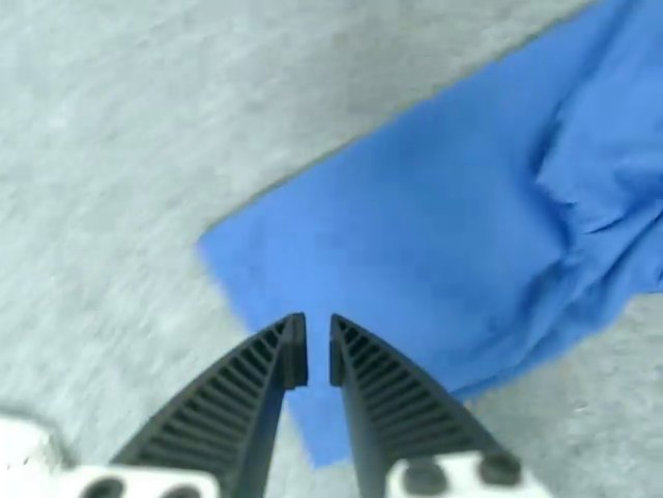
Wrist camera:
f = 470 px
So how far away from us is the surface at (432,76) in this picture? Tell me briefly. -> The depth is 25.0 cm.
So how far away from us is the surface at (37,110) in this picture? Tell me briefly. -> The depth is 27.8 cm.
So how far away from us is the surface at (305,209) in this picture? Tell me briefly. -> The depth is 25.7 cm.
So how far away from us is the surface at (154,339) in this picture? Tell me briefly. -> The depth is 27.6 cm.
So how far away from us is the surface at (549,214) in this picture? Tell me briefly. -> The depth is 24.0 cm.
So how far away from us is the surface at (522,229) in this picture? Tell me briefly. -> The depth is 24.3 cm.
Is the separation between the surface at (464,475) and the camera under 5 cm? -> No.
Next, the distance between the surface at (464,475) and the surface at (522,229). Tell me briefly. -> Roughly 19.3 cm.
